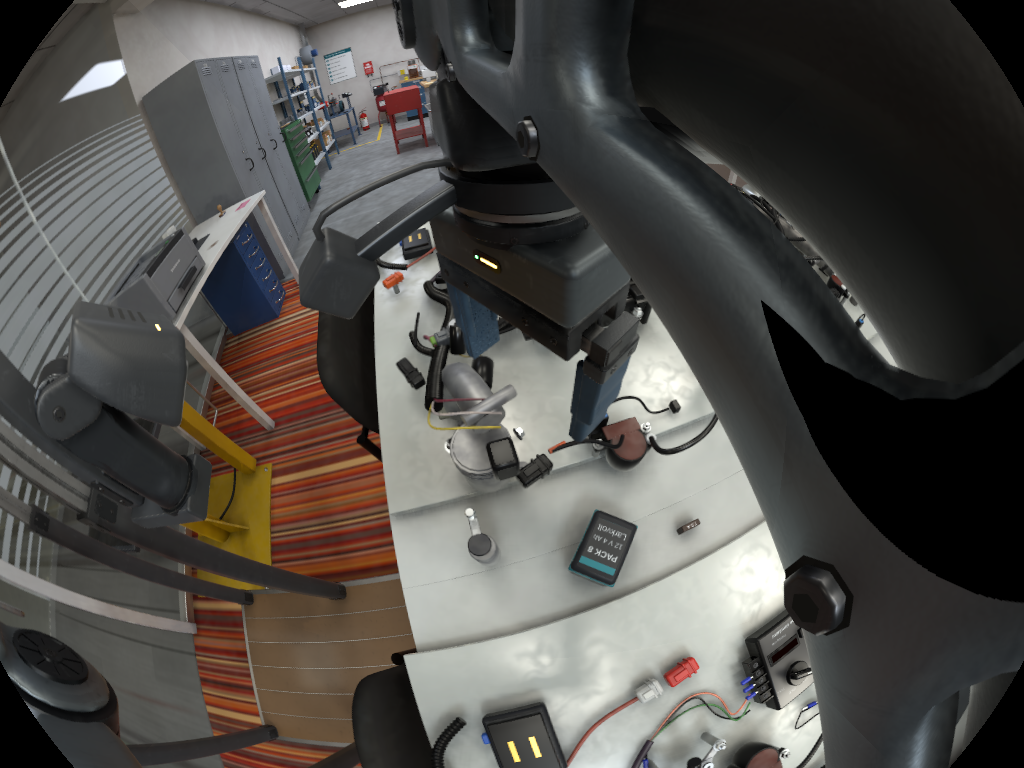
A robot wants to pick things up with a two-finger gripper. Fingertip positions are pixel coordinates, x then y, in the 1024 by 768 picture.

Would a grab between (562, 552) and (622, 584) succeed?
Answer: Yes

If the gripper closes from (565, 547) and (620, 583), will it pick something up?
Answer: Yes

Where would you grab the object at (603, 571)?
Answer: [[571, 538], [628, 562]]

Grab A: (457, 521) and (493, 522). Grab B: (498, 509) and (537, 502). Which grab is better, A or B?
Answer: A

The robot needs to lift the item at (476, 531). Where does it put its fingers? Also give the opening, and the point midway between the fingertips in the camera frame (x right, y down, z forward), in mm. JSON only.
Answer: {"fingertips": [[460, 537], [501, 534]], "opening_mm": 45, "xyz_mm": [-34, 167, 359]}

